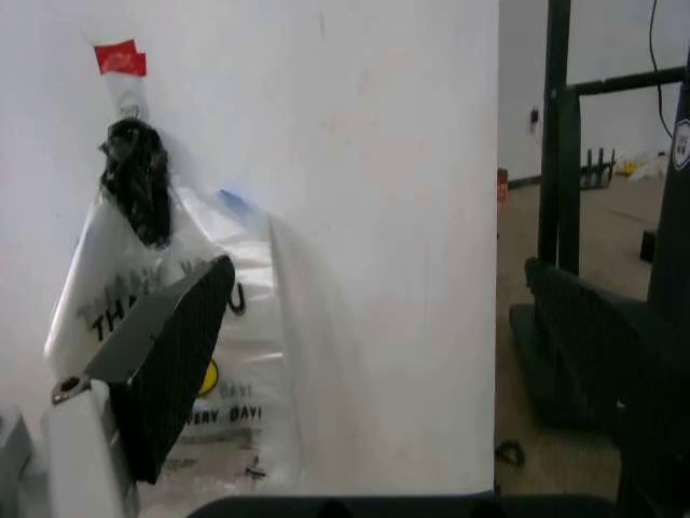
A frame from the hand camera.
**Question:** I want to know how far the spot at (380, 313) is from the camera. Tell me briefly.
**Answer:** The spot at (380, 313) is at a depth of 56.0cm.

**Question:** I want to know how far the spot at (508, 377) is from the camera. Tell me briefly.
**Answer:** The spot at (508, 377) is at a depth of 101.1cm.

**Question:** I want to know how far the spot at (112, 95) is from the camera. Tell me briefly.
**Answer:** The spot at (112, 95) is at a depth of 45.2cm.

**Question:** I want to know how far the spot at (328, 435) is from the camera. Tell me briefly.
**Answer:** The spot at (328, 435) is at a depth of 59.6cm.

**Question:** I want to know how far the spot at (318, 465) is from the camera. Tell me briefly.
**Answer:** The spot at (318, 465) is at a depth of 60.6cm.

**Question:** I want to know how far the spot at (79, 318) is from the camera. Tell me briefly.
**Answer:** The spot at (79, 318) is at a depth of 43.3cm.

